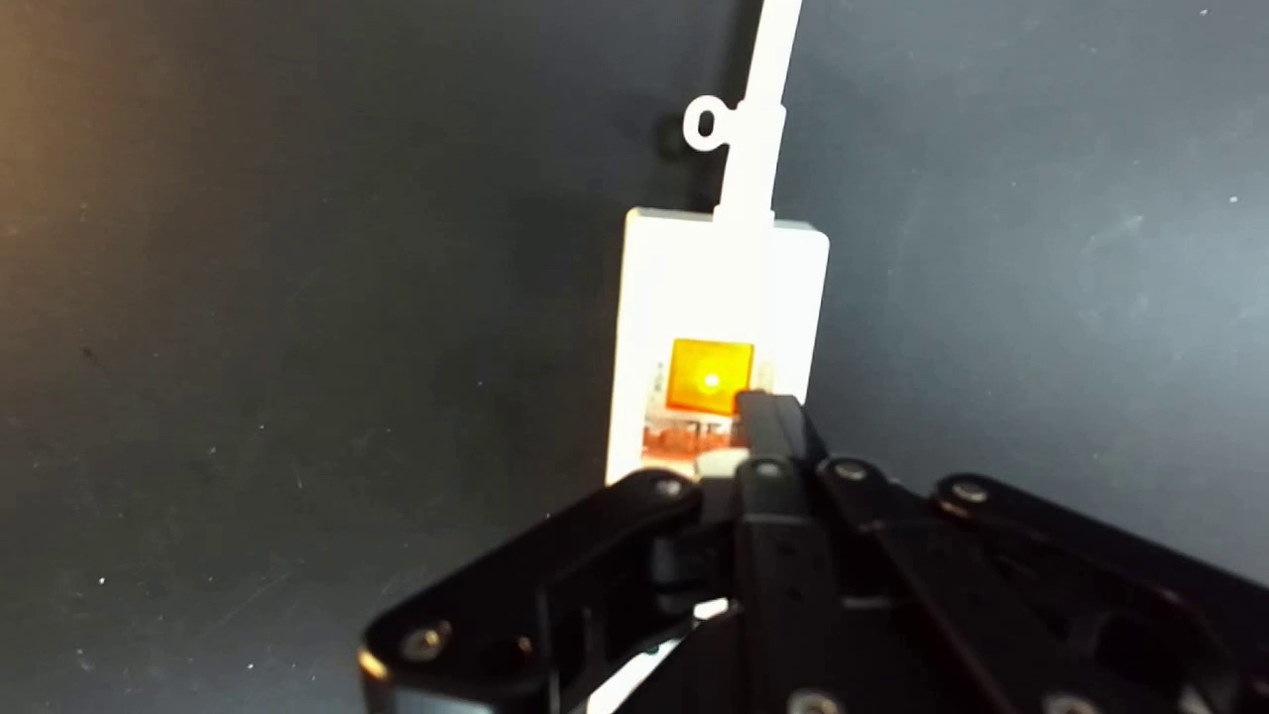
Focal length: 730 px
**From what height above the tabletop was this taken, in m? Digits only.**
0.215

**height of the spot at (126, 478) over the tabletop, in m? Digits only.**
0.000

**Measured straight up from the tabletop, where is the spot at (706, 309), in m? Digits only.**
0.037

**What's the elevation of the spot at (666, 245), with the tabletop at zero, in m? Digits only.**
0.037

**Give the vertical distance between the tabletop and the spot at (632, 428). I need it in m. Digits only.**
0.036

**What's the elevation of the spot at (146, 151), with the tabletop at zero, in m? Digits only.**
0.000

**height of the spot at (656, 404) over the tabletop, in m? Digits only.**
0.037

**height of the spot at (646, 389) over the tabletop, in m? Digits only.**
0.036

